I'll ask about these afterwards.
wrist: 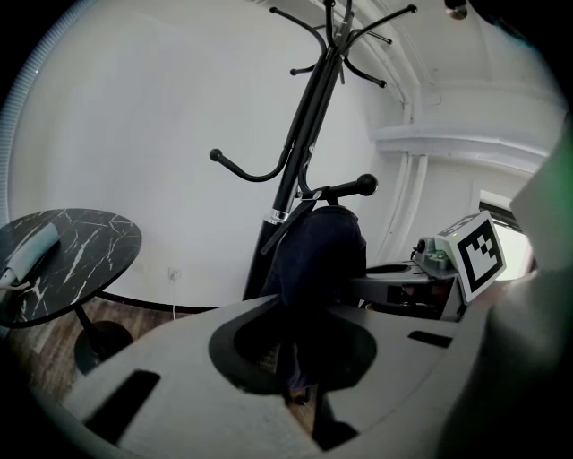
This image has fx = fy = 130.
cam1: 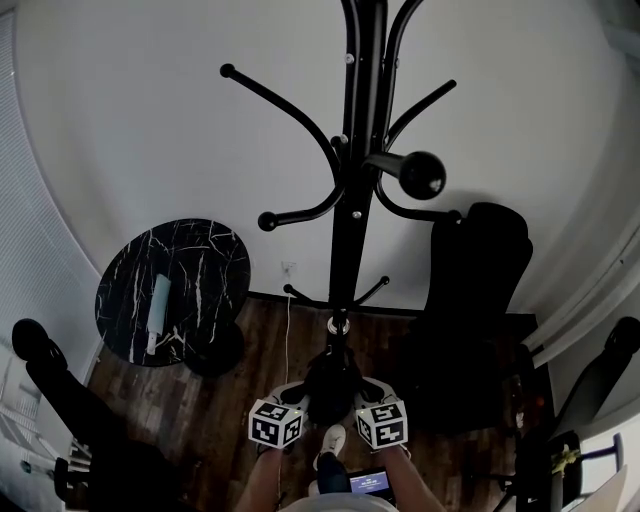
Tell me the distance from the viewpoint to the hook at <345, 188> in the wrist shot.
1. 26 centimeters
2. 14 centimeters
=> 2
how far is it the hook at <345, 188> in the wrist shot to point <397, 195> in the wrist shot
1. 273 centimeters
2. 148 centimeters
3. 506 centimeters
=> 2
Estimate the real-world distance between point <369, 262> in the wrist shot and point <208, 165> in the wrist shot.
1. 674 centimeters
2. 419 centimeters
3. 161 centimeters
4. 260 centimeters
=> 3
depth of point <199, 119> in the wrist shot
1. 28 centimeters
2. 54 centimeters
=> 2
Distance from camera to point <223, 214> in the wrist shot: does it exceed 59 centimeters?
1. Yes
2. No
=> 1
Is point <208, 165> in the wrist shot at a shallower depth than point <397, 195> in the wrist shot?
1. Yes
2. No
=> 1
